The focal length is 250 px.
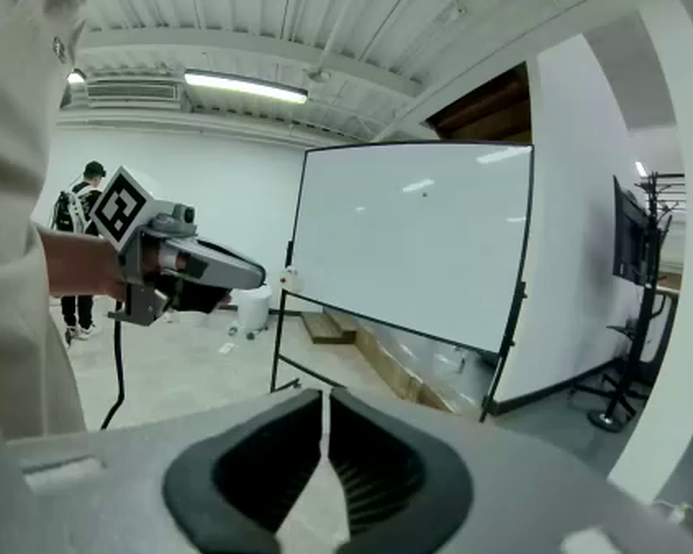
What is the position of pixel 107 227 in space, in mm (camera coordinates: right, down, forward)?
(-226, -46, 171)

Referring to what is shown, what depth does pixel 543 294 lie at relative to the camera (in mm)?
1322

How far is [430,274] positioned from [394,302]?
0.213 metres

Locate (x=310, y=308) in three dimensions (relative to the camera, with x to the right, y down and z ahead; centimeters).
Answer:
(-55.8, 50.2, 381.1)

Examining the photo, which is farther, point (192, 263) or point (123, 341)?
point (123, 341)

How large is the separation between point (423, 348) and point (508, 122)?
2301mm

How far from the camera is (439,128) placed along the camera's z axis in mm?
2476

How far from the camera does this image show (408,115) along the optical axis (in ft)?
7.564

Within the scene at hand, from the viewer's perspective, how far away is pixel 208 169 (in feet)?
9.938

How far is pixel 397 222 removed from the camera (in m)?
1.145

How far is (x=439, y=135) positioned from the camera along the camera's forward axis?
2.558m

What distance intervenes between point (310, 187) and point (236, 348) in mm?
1835

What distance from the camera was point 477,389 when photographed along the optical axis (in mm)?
1701

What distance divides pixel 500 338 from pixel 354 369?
1.718 meters

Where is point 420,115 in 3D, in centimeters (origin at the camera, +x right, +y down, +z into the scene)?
(79.0, -165.9, 225.2)

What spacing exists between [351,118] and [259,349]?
312.1 centimetres

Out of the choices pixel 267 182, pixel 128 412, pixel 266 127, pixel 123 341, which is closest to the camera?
pixel 128 412

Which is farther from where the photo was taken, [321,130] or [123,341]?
[321,130]

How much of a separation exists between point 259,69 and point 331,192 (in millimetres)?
2027

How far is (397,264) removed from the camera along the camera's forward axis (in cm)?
115.3

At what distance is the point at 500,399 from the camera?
1.324m

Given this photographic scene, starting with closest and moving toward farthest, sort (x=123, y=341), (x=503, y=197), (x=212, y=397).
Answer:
1. (x=503, y=197)
2. (x=212, y=397)
3. (x=123, y=341)

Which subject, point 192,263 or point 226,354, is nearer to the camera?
point 192,263
